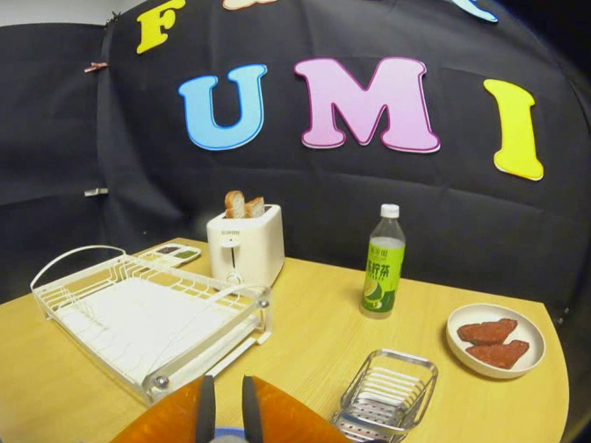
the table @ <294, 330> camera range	44.0 cm
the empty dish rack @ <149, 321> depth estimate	42.4 cm
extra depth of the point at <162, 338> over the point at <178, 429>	30.9 cm
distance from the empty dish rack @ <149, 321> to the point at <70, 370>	17.8 cm
